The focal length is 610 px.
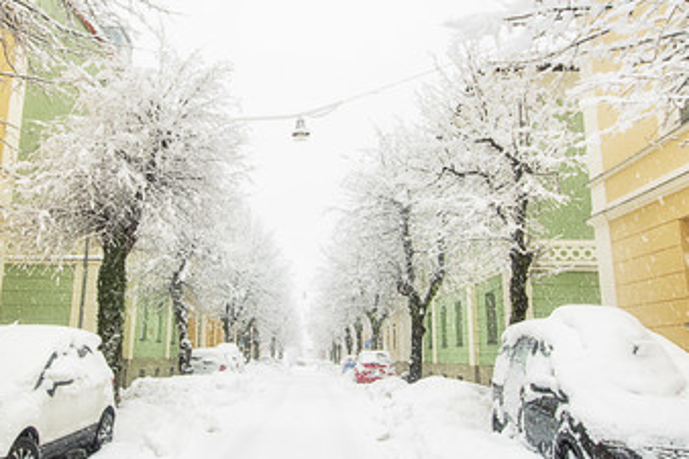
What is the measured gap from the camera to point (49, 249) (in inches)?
501

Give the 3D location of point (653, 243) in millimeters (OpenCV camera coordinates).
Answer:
(5668, 224, 12114)

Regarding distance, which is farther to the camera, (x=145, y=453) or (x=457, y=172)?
(x=457, y=172)

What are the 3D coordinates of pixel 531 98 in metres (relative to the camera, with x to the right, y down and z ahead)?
(3.35, -2.42, 11.49)

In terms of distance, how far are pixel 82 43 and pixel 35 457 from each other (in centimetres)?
448

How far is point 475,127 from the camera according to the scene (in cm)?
1299

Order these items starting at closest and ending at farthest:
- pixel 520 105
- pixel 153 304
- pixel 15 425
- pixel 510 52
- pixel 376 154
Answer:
pixel 510 52 → pixel 15 425 → pixel 520 105 → pixel 376 154 → pixel 153 304

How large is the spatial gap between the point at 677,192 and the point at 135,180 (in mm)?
10041

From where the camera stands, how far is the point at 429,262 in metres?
20.6

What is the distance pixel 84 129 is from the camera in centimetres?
1246

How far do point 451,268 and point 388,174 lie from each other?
3.71 m

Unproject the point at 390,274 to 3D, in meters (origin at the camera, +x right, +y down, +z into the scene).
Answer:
(1.57, 1.59, 22.84)

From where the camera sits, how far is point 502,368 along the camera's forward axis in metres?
9.99

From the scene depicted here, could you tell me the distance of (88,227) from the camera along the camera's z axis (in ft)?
41.4

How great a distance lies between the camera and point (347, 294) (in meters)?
39.0

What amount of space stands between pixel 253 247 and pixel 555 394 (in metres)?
34.4

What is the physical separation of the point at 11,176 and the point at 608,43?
11372mm

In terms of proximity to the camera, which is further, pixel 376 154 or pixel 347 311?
pixel 347 311

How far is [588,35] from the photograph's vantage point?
502 cm

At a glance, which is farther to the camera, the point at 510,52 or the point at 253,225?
the point at 253,225

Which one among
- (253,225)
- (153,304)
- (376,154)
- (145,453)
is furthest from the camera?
(253,225)

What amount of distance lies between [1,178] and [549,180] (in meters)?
11.9

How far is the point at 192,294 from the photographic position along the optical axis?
91.1 ft
